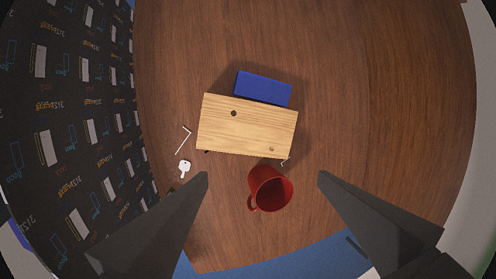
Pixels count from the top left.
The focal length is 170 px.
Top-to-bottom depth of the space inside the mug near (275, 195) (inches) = 3.6
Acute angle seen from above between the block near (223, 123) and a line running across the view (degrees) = 11
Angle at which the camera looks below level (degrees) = 71
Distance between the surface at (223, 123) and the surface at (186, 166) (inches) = 6.1
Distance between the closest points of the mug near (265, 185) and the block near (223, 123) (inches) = 1.3
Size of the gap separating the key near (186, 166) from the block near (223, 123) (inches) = 2.3
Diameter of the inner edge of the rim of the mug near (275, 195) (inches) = 3.5
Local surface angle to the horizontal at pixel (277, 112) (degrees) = 0
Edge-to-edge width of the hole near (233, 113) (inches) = 0.5
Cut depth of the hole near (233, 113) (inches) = 0.5
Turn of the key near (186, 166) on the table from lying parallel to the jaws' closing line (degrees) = 70
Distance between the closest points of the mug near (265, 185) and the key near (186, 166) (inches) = 5.7
